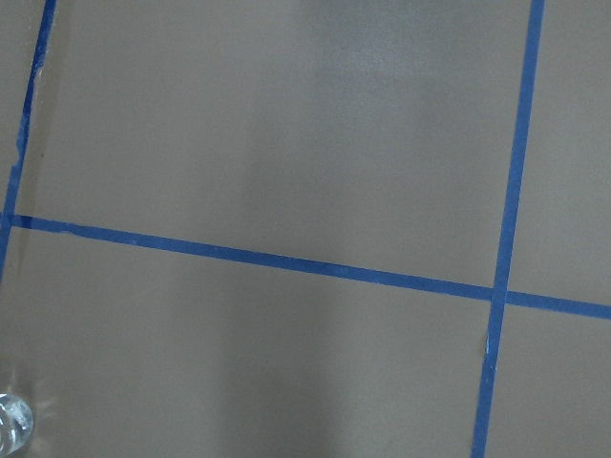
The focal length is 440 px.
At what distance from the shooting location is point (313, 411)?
341 mm

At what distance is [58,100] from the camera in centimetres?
37.1

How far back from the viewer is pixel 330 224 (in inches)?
13.73

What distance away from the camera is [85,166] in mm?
366

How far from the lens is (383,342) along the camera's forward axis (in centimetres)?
34.0

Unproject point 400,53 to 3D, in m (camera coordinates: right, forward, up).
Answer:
(0.075, 0.353, 0.139)

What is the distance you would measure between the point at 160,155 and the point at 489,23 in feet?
0.931

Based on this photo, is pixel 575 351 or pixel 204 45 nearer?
pixel 575 351

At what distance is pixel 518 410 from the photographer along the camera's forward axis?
1.080 ft

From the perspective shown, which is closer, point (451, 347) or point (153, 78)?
point (451, 347)

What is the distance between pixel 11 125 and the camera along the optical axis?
0.373m

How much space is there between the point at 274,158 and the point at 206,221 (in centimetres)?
7.5

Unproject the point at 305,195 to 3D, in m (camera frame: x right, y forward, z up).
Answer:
(-0.001, 0.352, 0.026)

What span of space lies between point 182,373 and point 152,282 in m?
0.076

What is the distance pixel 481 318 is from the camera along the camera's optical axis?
1.102ft

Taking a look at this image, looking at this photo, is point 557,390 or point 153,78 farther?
point 153,78

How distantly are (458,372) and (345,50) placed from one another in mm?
268

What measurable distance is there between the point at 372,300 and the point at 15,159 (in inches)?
12.54

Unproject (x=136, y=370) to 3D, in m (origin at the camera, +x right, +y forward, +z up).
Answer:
(-0.135, 0.352, -0.114)

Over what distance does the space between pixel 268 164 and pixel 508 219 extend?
19.1cm

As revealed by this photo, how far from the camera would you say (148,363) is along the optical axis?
1.155ft
